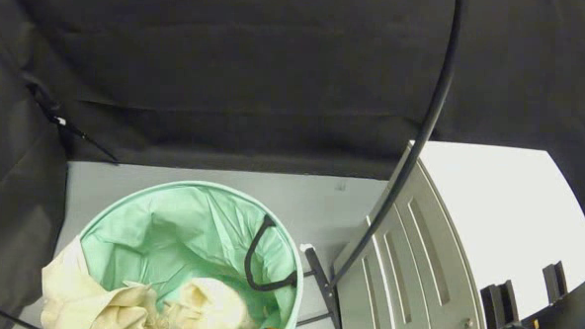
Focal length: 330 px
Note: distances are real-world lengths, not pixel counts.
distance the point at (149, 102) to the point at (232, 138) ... 0.309 m
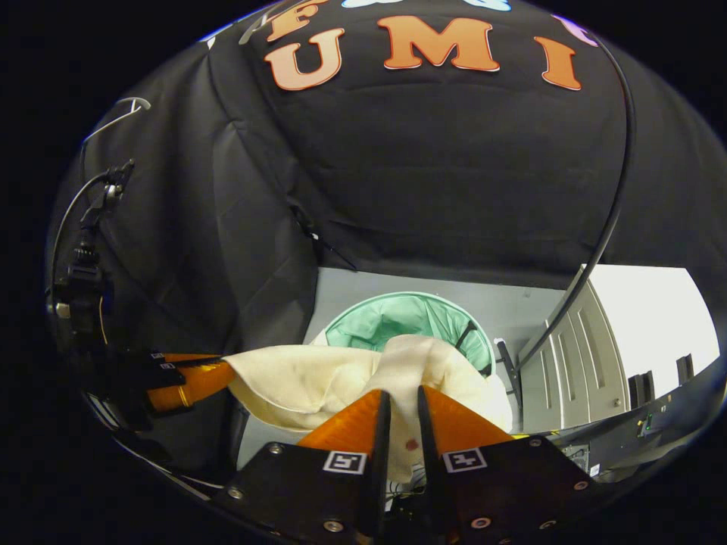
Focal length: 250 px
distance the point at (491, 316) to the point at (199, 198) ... 1.254 m
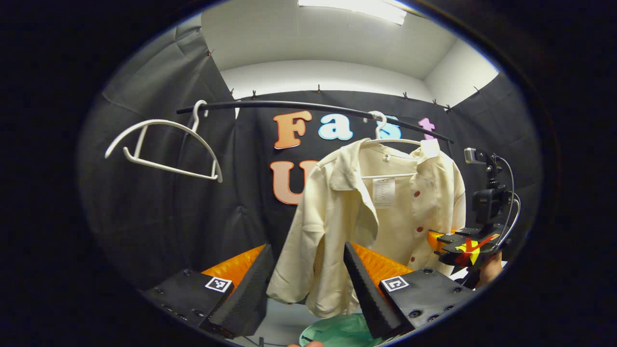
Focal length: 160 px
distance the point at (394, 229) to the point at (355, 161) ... 0.191 m
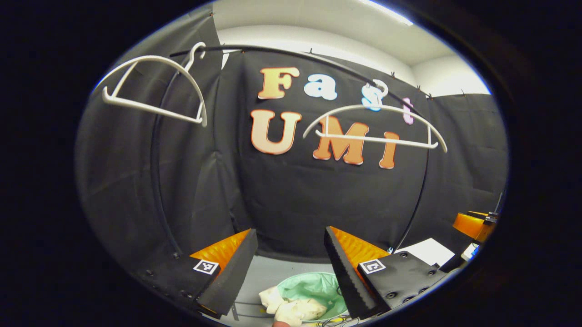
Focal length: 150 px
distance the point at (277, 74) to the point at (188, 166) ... 0.888 m
